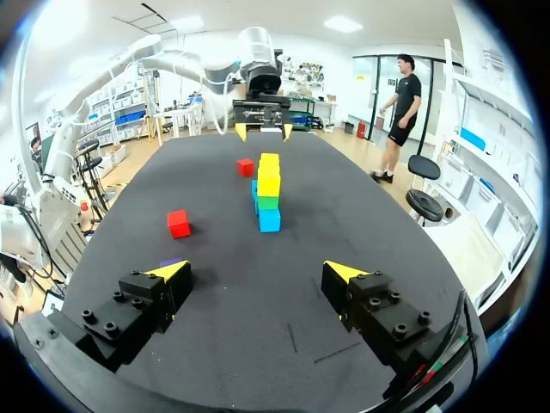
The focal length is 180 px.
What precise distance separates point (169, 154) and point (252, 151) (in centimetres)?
28.4

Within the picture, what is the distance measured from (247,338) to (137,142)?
15.000 ft

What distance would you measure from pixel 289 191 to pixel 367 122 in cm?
470.9

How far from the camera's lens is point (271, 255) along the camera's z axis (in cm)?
24.5

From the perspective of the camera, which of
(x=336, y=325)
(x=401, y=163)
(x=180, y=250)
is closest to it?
(x=336, y=325)

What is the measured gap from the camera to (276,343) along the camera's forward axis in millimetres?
145

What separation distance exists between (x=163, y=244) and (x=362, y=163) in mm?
2999

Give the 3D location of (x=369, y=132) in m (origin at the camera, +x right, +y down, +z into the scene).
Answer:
(2.660, -1.712, 3.779)

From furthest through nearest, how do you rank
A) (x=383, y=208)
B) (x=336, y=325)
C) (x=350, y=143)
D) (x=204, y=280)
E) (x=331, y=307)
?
(x=350, y=143) > (x=383, y=208) > (x=204, y=280) > (x=331, y=307) > (x=336, y=325)

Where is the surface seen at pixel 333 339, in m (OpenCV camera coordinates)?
(0.076, 0.152, 0.144)

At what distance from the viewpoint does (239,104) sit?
36.4cm

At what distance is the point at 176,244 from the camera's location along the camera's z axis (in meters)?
0.249

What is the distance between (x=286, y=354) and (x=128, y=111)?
17.023 ft

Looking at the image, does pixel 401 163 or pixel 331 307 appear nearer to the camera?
pixel 331 307

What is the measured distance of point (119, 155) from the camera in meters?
2.447

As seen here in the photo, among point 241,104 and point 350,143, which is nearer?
point 241,104

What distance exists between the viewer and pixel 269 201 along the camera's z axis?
264mm

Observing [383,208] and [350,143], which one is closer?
[383,208]

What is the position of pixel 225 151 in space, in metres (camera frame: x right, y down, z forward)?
(-0.120, -0.154, 0.557)

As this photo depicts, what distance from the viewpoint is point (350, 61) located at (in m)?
3.373

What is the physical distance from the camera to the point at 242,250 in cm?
25.0

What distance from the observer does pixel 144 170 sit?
1.484 feet

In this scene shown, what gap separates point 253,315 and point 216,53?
1.803 ft
